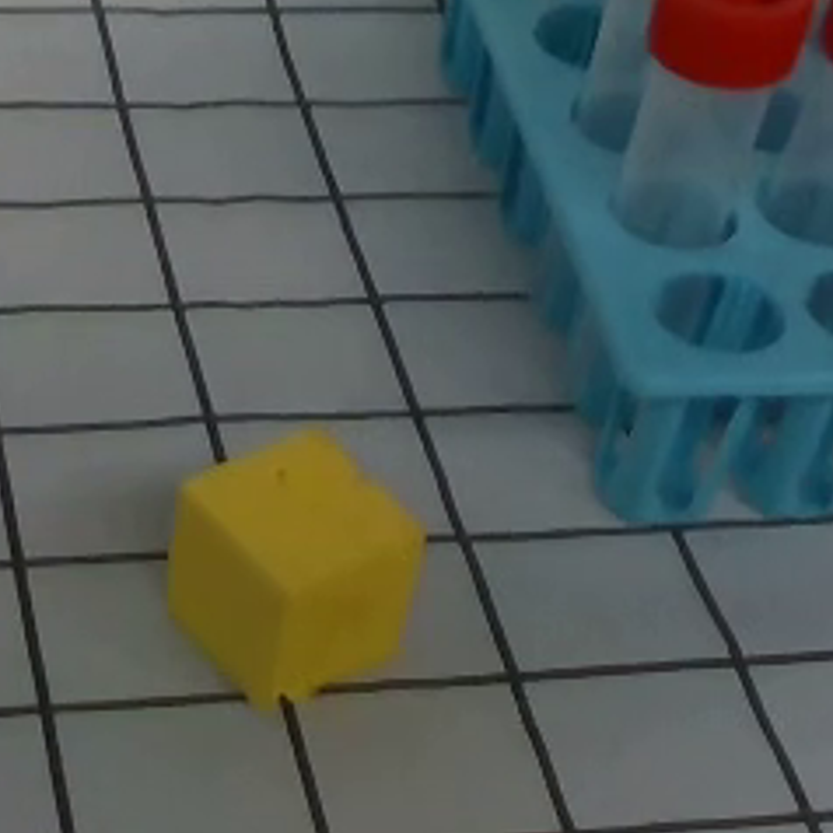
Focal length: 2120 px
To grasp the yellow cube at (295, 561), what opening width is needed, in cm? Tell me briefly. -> The width of the yellow cube at (295, 561) is 5.4 centimetres.
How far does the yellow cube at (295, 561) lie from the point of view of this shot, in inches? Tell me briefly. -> The camera is separated from the yellow cube at (295, 561) by 16.1 inches.
